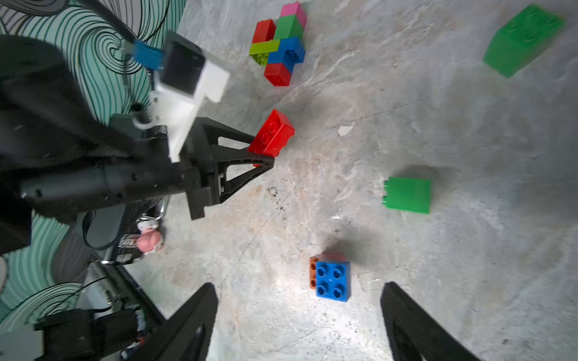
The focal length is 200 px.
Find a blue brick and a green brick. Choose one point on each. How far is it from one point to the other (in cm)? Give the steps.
Blue brick: at (332, 275), depth: about 20.0 cm
Green brick: at (408, 191), depth: about 20.9 cm
Difference across the image: about 11.1 cm
Depth difference = 20.9 - 20.0 = 0.9 cm
Straight-line distance = sqrt(difference across the image^2 + depth difference^2) = sqrt(11.1^2 + 0.9^2) = 11.1 cm
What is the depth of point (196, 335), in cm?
8.3
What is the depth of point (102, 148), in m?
0.162
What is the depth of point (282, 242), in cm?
30.1
